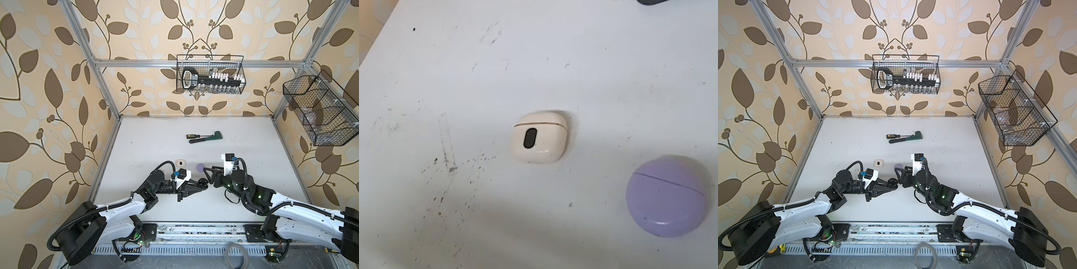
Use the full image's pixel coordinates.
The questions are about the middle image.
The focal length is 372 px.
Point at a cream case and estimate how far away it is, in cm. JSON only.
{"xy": [540, 137], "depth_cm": 32.7}
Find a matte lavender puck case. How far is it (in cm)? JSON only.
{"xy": [668, 196], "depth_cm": 24.6}
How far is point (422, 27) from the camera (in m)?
0.622
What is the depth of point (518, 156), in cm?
33.7
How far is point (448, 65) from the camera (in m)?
0.515
